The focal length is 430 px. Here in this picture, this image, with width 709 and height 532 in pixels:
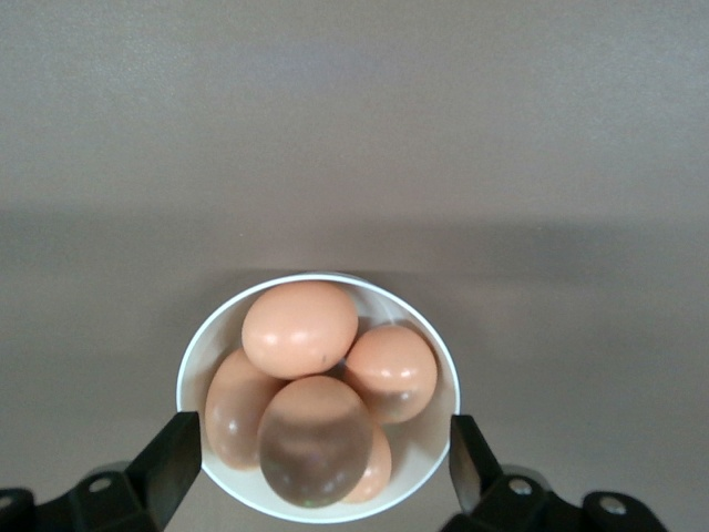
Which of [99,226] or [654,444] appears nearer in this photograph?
[99,226]

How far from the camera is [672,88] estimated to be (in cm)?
19.2

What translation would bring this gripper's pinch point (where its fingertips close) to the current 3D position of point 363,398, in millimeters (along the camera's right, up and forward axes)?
(14, 4, 20)

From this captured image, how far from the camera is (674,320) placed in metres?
0.222

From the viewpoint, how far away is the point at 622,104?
19.4cm

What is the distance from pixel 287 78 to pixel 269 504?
0.193 meters

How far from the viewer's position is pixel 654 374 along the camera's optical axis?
0.755 feet

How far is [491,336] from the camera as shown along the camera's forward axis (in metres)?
0.223

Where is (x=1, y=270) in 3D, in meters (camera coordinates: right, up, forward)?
(-0.176, -0.002, 0.210)

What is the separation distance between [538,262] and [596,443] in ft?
0.381

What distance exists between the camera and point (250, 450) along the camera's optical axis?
0.589 feet

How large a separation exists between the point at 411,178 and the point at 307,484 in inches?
5.34

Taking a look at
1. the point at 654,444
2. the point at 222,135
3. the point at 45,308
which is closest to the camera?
the point at 222,135

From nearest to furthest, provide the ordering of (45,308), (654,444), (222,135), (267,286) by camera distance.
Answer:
(267,286), (222,135), (45,308), (654,444)

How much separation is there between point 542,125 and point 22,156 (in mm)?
240

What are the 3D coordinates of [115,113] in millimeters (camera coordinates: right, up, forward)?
(-109, 70, 192)

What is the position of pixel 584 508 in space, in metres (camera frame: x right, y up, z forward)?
(0.052, -0.055, 0.097)

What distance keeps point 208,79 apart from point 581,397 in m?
0.248

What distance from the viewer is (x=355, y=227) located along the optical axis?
0.678ft

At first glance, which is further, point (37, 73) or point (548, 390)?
point (548, 390)

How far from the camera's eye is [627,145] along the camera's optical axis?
0.652ft

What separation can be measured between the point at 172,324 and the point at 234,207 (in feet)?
0.228

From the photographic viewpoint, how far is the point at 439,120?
19.5 cm

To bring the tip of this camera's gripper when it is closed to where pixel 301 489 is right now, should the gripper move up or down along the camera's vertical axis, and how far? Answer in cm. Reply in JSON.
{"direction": "down", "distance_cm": 1.8}

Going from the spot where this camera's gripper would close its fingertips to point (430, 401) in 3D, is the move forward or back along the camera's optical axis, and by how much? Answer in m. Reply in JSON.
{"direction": "forward", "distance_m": 0.033}

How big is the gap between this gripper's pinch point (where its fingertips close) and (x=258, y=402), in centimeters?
3.5
